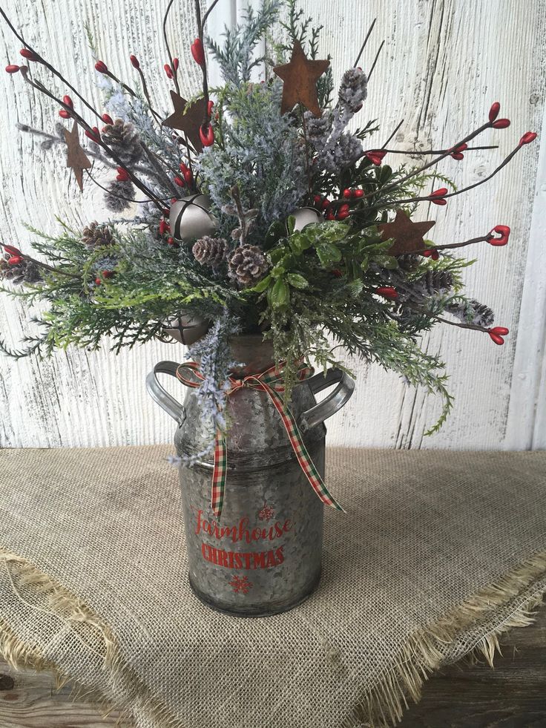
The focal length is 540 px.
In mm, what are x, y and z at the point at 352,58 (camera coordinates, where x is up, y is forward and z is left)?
(596, 1053, -154)

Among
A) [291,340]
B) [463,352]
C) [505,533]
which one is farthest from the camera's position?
[463,352]

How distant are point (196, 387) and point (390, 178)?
0.37 metres

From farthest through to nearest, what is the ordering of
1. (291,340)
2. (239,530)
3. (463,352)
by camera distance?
(463,352), (239,530), (291,340)

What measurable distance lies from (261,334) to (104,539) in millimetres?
546

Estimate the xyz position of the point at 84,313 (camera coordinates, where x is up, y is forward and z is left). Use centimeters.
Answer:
(6, 61, 21)

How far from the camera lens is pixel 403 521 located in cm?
102

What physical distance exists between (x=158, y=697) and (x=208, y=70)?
3.60ft

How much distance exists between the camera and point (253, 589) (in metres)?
0.78

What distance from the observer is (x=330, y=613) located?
2.61 feet

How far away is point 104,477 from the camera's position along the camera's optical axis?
120 cm

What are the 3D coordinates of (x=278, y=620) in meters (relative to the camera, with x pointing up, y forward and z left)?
(-0.37, 0.79, -0.01)

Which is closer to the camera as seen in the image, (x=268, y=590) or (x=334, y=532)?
(x=268, y=590)

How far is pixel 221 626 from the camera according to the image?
77 centimetres

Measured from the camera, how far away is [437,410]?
1.29m

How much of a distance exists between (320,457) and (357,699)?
0.32 m

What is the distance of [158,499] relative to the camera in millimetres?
1127

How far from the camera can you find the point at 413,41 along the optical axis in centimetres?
104

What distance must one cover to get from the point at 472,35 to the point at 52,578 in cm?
122

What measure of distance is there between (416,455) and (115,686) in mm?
818

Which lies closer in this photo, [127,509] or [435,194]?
[435,194]

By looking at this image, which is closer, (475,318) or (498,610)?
(475,318)

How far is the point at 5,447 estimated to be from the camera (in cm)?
139
